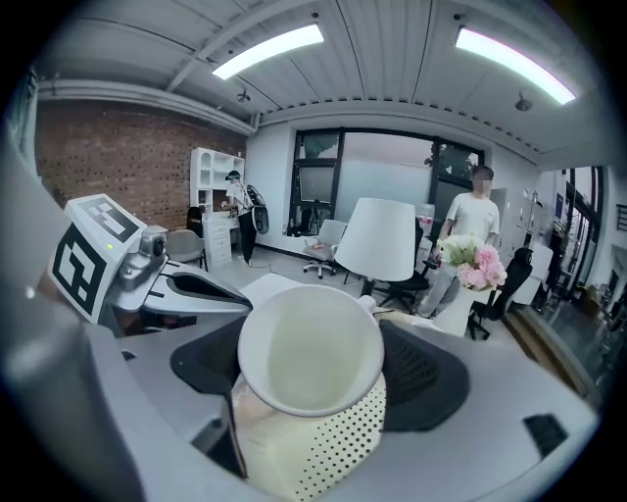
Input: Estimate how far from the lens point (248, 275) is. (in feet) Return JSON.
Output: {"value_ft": 6.9}
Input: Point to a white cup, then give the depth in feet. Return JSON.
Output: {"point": [313, 345], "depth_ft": 0.3}
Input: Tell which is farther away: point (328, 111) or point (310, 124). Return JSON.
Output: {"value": "point (310, 124)"}
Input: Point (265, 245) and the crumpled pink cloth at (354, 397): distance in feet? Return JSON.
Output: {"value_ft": null}
